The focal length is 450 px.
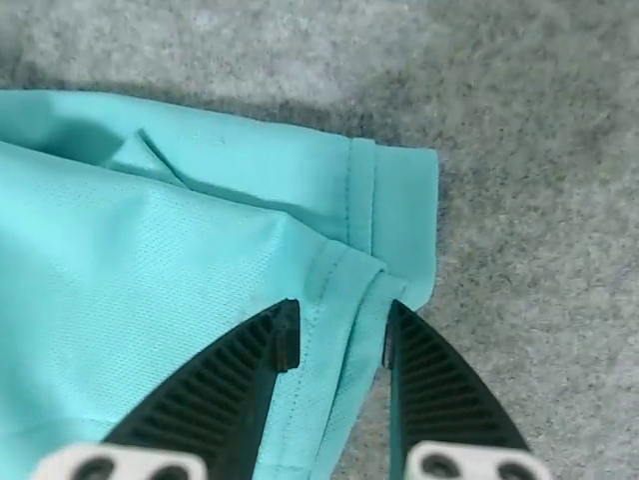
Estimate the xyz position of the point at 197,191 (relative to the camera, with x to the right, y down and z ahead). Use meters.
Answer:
(-0.042, -0.016, 0.143)

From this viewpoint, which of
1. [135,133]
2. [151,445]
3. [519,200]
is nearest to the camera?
[151,445]

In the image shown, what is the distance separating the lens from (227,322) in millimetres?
146

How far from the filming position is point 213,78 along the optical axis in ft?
0.485

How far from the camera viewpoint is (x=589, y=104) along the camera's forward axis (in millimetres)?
151

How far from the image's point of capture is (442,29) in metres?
0.143

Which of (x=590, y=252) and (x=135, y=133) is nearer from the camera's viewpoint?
(x=135, y=133)

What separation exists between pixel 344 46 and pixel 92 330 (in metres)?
0.123

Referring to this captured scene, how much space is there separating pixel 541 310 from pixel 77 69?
18.6 cm

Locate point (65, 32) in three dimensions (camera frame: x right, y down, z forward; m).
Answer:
(-0.084, -0.066, 0.143)

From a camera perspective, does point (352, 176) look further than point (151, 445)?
Yes

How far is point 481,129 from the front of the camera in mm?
153

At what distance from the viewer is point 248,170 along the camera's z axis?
0.460ft

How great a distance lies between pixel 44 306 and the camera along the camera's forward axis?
14.4 cm

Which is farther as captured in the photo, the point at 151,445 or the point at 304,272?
the point at 304,272

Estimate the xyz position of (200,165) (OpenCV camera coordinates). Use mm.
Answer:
(-40, -23, 140)

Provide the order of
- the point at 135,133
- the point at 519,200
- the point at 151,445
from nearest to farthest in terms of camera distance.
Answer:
the point at 151,445 → the point at 135,133 → the point at 519,200

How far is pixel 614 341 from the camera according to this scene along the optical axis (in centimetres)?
17.9

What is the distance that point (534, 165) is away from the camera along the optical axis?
158 mm

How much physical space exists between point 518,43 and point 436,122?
0.035m

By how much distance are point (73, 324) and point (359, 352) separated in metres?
0.093

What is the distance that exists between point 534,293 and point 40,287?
172 mm

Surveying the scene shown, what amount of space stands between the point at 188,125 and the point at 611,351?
18.0cm
